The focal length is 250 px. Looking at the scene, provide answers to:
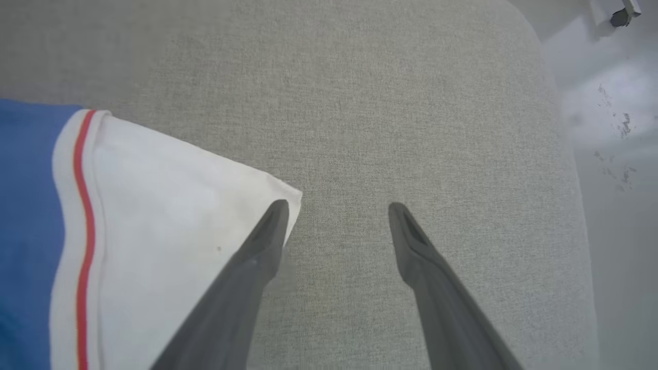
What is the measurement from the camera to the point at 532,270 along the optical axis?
0.198 m

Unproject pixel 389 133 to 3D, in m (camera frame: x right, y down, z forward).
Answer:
(0.044, -0.036, 0.188)

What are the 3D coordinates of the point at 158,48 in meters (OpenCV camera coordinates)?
(-0.116, -0.091, 0.167)

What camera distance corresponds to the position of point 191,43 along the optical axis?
17.2 cm

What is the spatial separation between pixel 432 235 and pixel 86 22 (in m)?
0.281

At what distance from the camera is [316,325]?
0.151m

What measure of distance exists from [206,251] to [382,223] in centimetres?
11.0

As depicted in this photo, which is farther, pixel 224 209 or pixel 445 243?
pixel 445 243

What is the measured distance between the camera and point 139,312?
12.6 cm

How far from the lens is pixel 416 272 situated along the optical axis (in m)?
0.079

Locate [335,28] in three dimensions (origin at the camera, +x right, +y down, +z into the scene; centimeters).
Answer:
(0.4, -12.3, 20.0)

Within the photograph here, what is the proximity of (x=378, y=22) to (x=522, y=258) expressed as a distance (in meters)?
0.225

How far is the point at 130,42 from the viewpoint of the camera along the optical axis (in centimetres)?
16.4

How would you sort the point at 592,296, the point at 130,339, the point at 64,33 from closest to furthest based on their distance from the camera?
1. the point at 130,339
2. the point at 64,33
3. the point at 592,296

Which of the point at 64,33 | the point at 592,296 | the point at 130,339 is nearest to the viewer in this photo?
the point at 130,339

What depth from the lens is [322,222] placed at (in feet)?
0.534

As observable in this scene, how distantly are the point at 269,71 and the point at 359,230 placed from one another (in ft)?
0.419

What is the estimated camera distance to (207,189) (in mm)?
147

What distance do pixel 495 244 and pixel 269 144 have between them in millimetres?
184

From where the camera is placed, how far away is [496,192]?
0.202 m

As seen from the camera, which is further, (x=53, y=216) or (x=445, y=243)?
(x=445, y=243)

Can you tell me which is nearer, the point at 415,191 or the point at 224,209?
the point at 224,209

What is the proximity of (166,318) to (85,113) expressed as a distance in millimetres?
123
